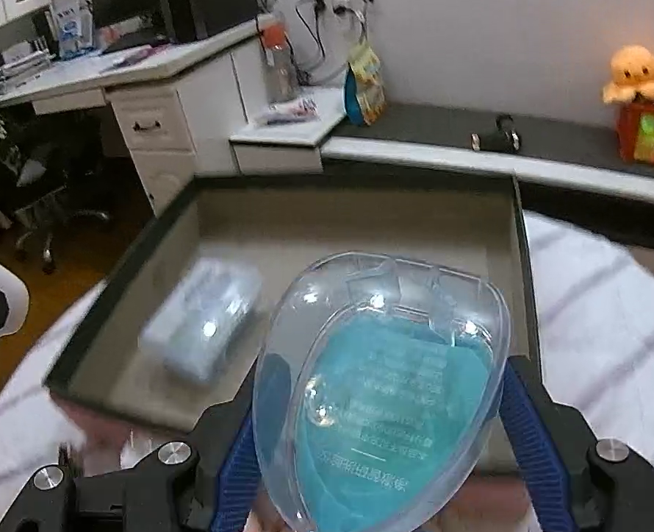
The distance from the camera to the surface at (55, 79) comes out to 1416 mm.
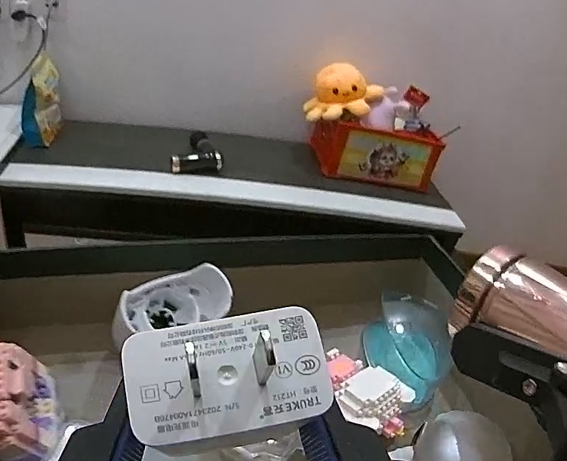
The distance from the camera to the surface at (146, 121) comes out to 1226 mm.
